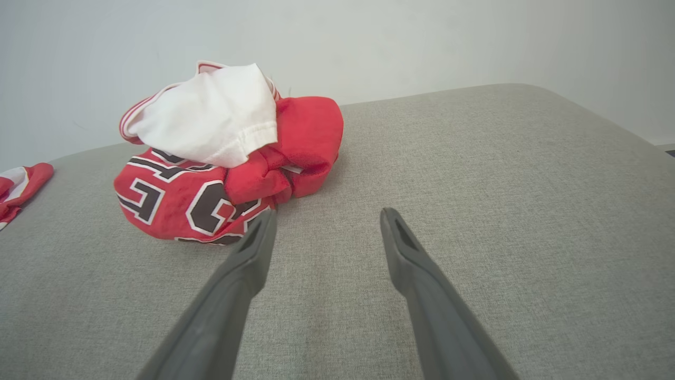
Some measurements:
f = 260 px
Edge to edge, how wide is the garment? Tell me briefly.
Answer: About 10.2cm.
